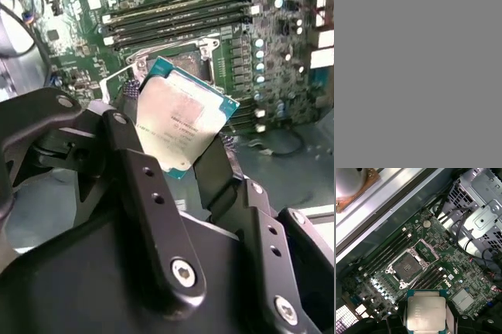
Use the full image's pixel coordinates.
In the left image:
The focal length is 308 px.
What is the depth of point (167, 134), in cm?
14.8
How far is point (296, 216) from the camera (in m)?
0.110
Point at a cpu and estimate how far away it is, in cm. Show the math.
Location: (180, 121)
Endpoints: (137, 98), (210, 142)
Size in pixels = sqrt((210 - 137)^2 + (142 - 98)^2) = 85 px
Real size ≈ 4.2 cm
Distance from the camera = focal length * real size / size in pixels = 308 * 4.2 / 85 = 15.2 cm
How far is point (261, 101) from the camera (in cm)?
36.0
